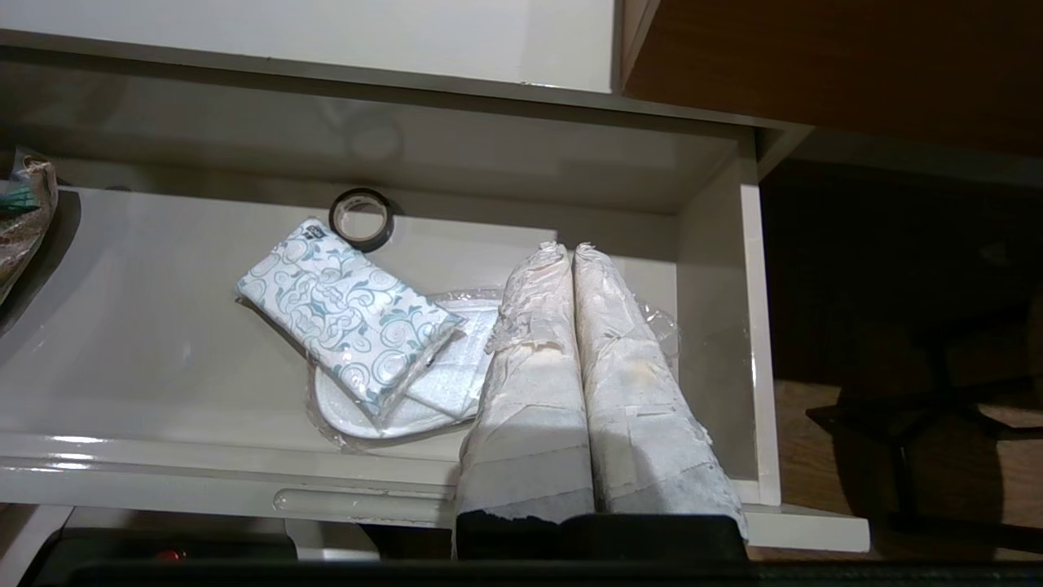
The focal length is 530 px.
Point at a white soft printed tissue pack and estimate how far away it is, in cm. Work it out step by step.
Pixel: (367, 327)
Edges: (307, 353), (381, 269)
Apparent size = sqrt((381 - 307)^2 + (353 - 269)^2) = 112 px
Actual size: about 9.5 cm
Depth = focal length * actual size / apparent size = 530 * 9.5 / 112 = 45.0 cm
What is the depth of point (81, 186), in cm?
52.3
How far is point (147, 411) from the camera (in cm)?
47.3
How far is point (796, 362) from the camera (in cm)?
91.2
